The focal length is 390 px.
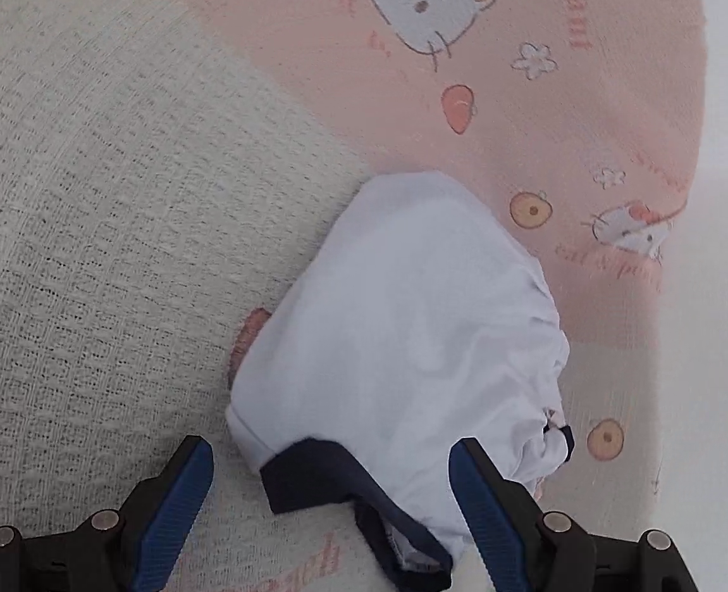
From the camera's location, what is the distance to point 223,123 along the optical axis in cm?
15.3

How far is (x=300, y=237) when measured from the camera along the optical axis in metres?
0.19

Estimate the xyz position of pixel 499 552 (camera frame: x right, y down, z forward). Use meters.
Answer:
(0.032, 0.056, 0.070)

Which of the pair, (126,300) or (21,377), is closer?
(21,377)

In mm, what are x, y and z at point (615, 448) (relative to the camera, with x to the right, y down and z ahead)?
(371, 207, 447)

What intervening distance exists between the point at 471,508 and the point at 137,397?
0.11 meters

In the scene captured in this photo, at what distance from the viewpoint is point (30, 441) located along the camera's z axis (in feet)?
0.24

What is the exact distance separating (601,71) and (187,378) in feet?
1.66

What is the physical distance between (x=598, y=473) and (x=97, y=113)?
63.9cm

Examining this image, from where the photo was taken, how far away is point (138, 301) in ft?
0.37

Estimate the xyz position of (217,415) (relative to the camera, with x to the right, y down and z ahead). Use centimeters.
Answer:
(-5.5, 4.4, 13.5)

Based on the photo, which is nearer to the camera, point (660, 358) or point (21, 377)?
point (21, 377)

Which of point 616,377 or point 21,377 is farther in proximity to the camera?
point 616,377

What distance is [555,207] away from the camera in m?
0.53

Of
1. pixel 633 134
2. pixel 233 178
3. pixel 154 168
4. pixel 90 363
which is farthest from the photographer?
pixel 633 134

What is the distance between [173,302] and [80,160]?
6.0cm

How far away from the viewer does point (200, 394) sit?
0.13 m

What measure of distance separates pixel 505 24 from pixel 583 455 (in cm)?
56.1

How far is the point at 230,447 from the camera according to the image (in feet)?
0.45

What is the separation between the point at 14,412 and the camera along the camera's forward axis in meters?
0.07

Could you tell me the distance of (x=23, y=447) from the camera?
0.07 metres

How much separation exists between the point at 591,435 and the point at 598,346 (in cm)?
12.9

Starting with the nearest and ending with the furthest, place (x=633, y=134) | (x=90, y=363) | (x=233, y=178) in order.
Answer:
1. (x=90, y=363)
2. (x=233, y=178)
3. (x=633, y=134)
